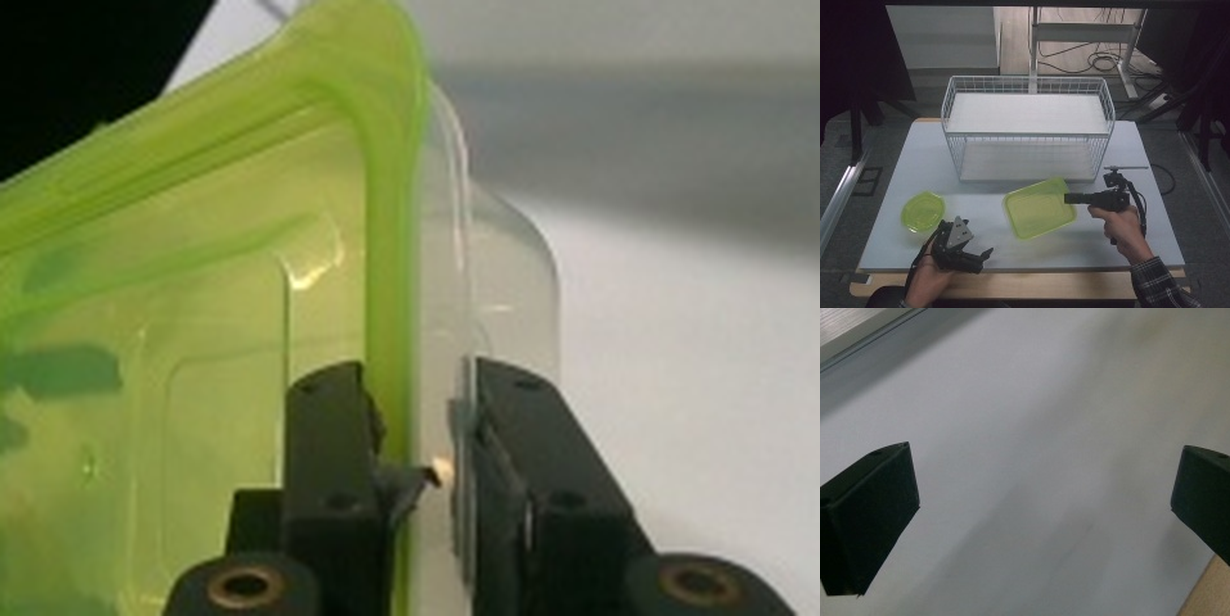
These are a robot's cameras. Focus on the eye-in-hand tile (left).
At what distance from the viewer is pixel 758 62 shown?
9.50 inches

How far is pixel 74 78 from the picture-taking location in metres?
1.148

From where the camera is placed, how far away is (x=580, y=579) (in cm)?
7.7

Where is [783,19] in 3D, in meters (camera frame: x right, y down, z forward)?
(0.091, -0.070, 0.241)

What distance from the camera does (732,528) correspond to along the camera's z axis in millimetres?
204

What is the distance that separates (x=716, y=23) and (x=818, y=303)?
0.085 m

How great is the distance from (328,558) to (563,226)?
216mm

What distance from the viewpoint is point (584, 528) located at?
77mm

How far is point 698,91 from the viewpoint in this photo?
0.264 metres

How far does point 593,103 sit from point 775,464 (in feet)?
0.446

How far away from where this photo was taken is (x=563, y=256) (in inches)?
10.89

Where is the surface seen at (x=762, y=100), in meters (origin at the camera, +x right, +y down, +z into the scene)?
(0.091, -0.053, 0.252)

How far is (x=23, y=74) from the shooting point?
1.114m

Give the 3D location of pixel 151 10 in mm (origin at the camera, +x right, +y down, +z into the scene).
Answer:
(-331, -377, 1183)

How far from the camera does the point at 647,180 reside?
0.268 meters
